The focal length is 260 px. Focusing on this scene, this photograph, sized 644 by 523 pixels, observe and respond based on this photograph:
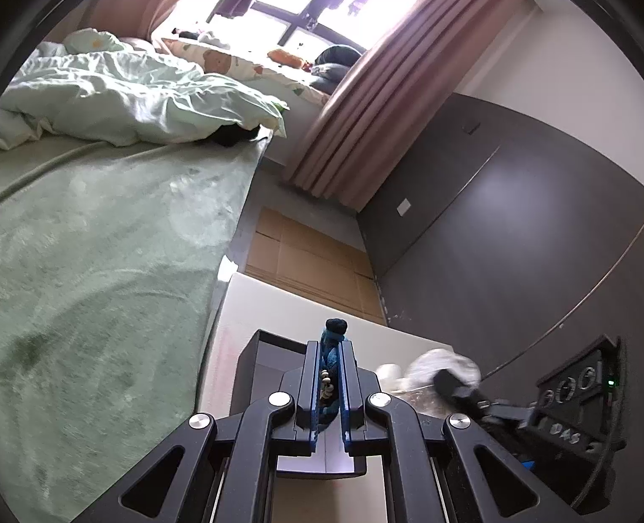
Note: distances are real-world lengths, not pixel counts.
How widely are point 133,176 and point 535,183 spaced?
112.2cm

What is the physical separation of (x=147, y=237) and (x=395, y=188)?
1.456 m

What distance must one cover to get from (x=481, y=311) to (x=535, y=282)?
0.218 m

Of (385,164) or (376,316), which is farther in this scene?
(385,164)

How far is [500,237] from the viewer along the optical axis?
2.496 feet

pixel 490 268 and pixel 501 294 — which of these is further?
pixel 490 268

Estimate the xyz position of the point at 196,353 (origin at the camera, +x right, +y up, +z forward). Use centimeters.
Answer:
(-12.0, -8.6, 21.6)

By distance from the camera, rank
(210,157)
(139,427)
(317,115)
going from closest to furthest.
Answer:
(139,427) < (210,157) < (317,115)

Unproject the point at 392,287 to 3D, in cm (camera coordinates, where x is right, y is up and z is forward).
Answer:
(33.7, -12.3, 120.7)

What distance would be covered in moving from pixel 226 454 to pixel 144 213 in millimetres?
332

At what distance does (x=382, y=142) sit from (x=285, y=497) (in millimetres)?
1619

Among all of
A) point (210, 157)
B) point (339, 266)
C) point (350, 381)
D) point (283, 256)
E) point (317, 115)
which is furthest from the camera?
point (317, 115)

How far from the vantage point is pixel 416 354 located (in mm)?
383

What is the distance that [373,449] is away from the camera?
6.2 cm

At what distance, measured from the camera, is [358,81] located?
45.54 inches

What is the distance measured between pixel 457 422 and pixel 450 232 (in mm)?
1072

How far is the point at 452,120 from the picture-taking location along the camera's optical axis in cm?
119.5

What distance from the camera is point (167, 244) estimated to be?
276 millimetres

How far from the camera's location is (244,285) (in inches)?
11.82

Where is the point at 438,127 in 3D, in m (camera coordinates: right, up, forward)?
(0.682, 0.810, 1.290)

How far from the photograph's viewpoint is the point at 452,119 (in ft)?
3.919

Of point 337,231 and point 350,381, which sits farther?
point 337,231

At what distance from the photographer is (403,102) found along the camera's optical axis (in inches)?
49.14
